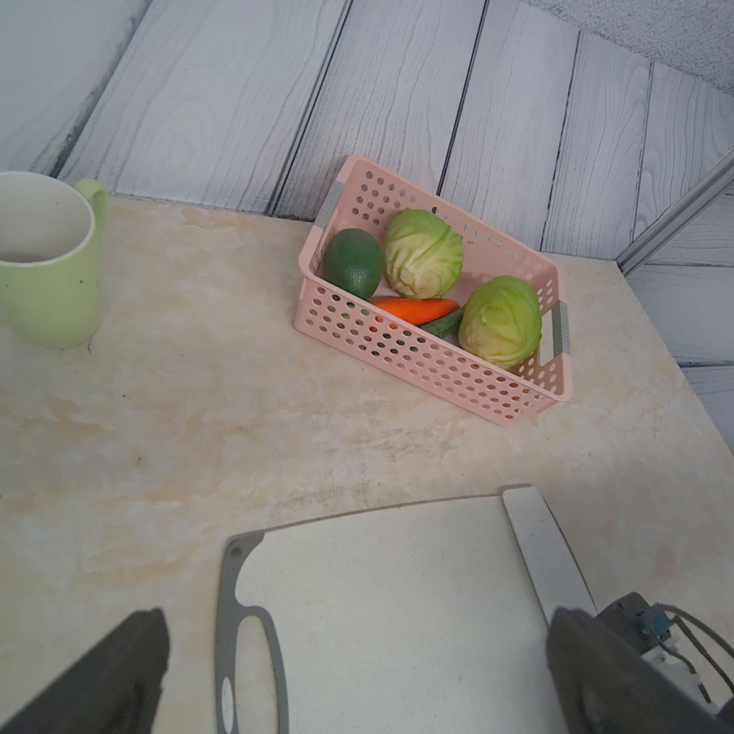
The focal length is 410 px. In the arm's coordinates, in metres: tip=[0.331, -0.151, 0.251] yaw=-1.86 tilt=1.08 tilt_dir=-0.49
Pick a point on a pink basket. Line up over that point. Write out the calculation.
Pink basket: at (505, 396)
Where the gripper would land: (226, 648)
Offset right in the picture ≈ 0.238 m
Offset up in the picture ≈ 0.203 m
Picture right, in the arm's axes = (cos(yaw), sin(yaw)) = (cos(-1.86), sin(-1.86)) = (-0.285, -0.958)
Picture up, in the arm's axes = (-sin(yaw), cos(yaw)) = (0.958, -0.285)
Move = offset right * picture right + offset up * picture up = 0.238 * (-0.285, -0.958) + 0.203 * (0.958, -0.285) = (0.127, -0.286) m
Target = tip + move = (0.331, -0.151) + (0.127, -0.286) = (0.458, -0.437) m
Length of the move = sqrt(0.127^2 + (-0.286)^2) = 0.313 m
Lined up before moving (within 0.02 m)? 0.313 >= 0.02, so no
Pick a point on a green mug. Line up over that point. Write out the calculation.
Green mug: at (24, 225)
Where the gripper would land: (226, 648)
Offset right in the picture ≈ -0.186 m
Offset up in the picture ≈ 0.237 m
Picture right, in the arm's axes = (cos(yaw), sin(yaw)) = (cos(-1.86), sin(-1.86)) = (-0.285, -0.958)
Picture up, in the arm's axes = (-sin(yaw), cos(yaw)) = (0.958, -0.285)
Move = offset right * picture right + offset up * picture up = -0.186 * (-0.285, -0.958) + 0.237 * (0.958, -0.285) = (0.280, 0.111) m
Target = tip + move = (0.331, -0.151) + (0.280, 0.111) = (0.611, -0.040) m
Length of the move = sqrt(0.280^2 + 0.111^2) = 0.301 m
Lined up before moving (within 0.02 m)? 0.301 >= 0.02, so no
